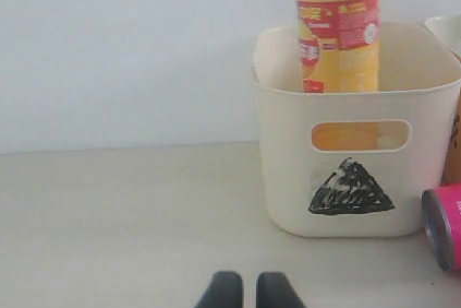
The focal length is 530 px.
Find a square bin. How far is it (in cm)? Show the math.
Position in the image: (350, 160)
Edge pixels: (260, 135), (452, 127)
Size in pixels = √((452 − 260)² + (135 − 127)²) = 192 px
Actual size ≈ 15.8 cm
Distance from the camera = focal length × actual size / size in pixels = 530 × 15.8 / 192 = 43.6 cm
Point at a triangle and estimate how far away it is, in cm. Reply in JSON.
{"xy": [350, 190], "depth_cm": 45.6}
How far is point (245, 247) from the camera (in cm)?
48.5
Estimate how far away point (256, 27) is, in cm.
62.4
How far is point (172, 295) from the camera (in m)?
0.431
